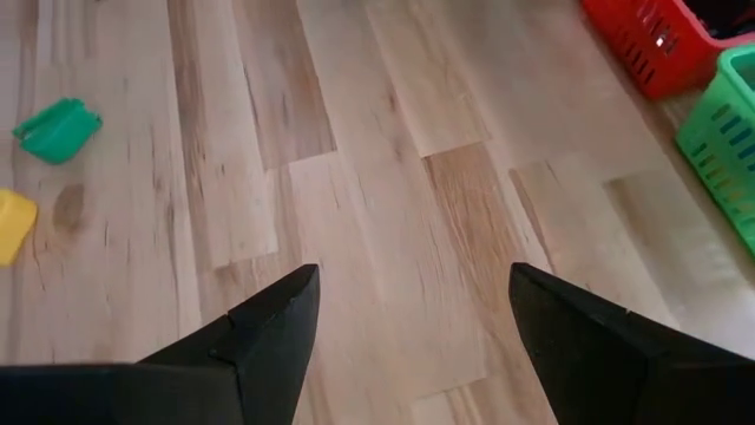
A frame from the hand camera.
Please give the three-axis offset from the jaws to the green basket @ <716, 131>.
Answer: 15.2 centimetres to the right, 2.8 centimetres up, 9.2 centimetres forward.
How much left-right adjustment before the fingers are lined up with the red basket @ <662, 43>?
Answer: 13.6 centimetres to the right.
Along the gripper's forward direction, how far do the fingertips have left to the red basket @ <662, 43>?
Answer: Around 12.3 centimetres.
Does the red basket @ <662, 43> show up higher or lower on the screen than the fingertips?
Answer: Higher.
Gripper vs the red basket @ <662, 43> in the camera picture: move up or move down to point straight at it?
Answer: Up.
